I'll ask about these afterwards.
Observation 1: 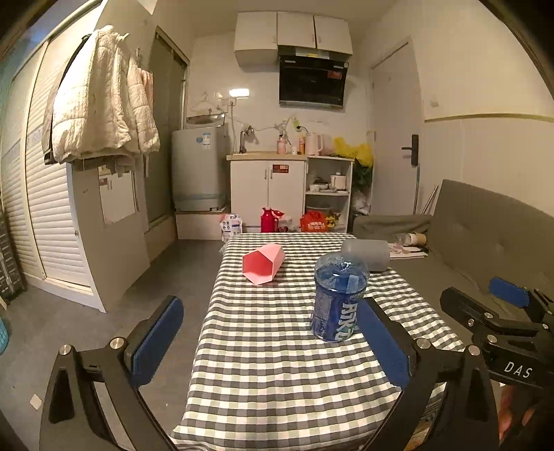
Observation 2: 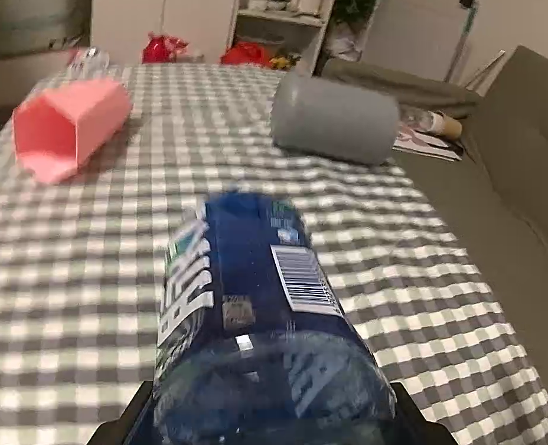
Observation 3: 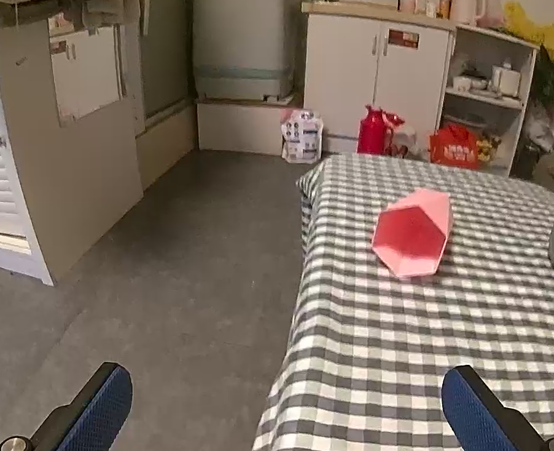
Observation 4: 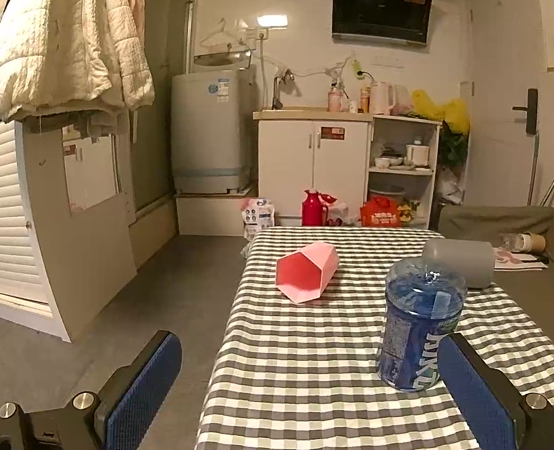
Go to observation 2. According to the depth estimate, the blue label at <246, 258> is 11.5 cm from the camera.
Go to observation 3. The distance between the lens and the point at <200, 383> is 79.2 cm.
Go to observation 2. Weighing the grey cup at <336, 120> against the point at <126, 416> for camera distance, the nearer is the point at <126, 416>.
